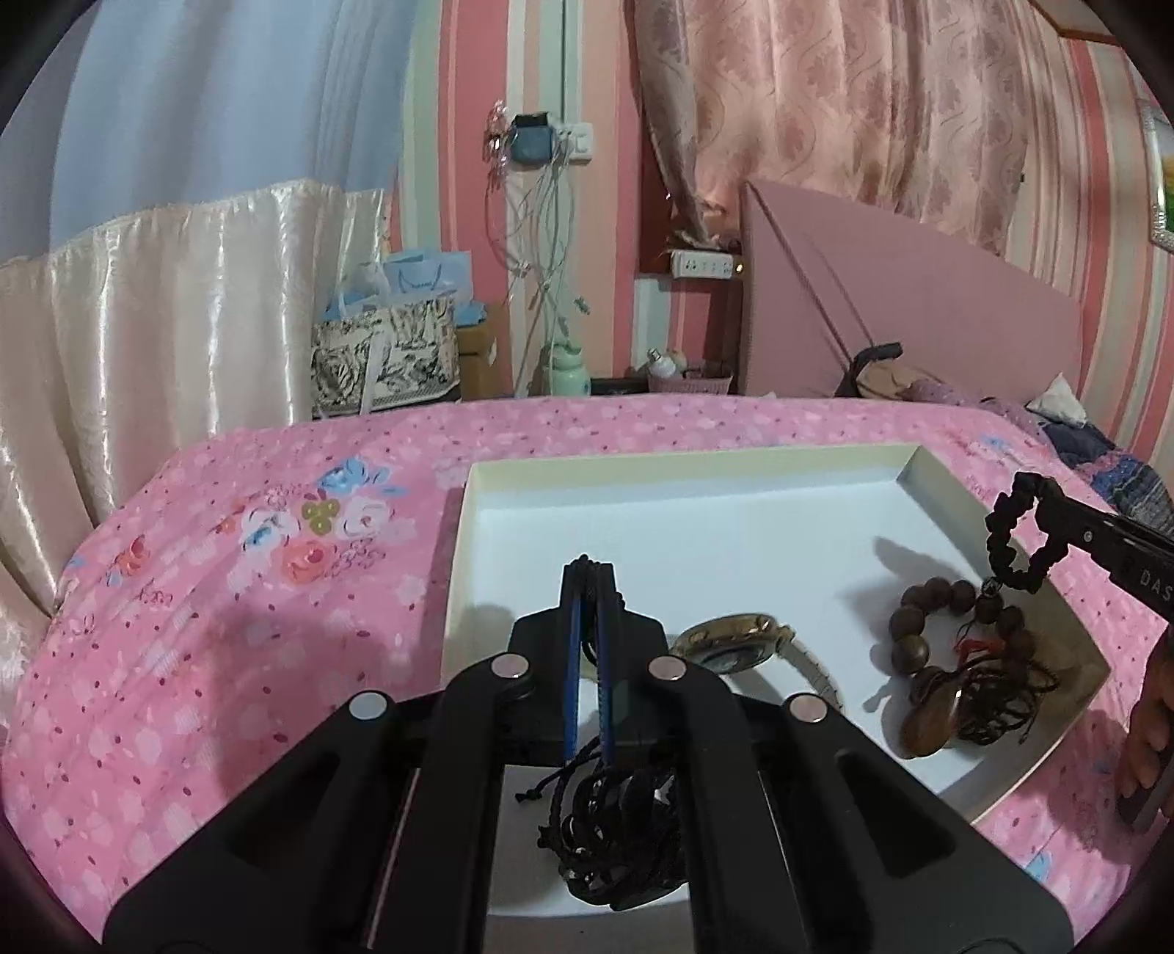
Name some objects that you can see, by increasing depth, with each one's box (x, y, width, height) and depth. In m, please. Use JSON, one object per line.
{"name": "white box", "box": [442, 444, 667, 500], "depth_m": 0.243}
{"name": "black and white bag", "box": [311, 265, 148, 153], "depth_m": 0.574}
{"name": "cardboard box", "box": [456, 304, 53, 97], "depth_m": 0.777}
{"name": "white power strip", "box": [670, 250, 64, 30], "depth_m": 0.922}
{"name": "green bottle", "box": [548, 327, 43, 69], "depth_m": 1.008}

